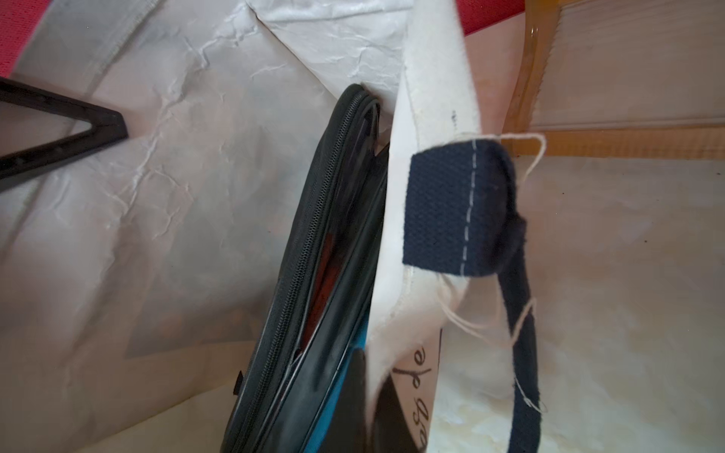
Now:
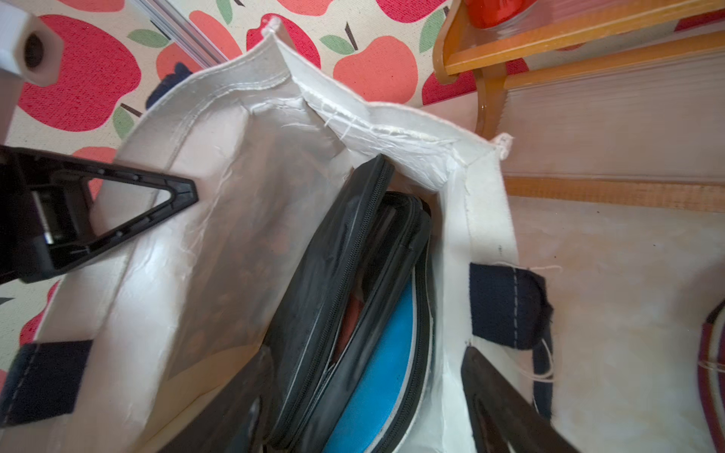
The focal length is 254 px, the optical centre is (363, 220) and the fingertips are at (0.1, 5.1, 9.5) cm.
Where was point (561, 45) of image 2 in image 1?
out of view
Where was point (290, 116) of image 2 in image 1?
[254, 57]
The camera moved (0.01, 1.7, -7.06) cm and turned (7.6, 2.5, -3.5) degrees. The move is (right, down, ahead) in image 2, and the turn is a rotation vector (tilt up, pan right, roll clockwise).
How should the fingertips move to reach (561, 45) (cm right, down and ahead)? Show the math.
In image 1: out of view, so can't triangulate
Depth: about 19.3 cm
Right of the camera: about 15.2 cm
Down from the camera: about -12.4 cm
From the fingertips = (right, down, depth) - fingertips = (15.2, -12.4, 19.3) - (0.1, 5.1, 9.5) = (15.1, -17.5, 9.8) cm
Would the fingertips close on that exact spot? no
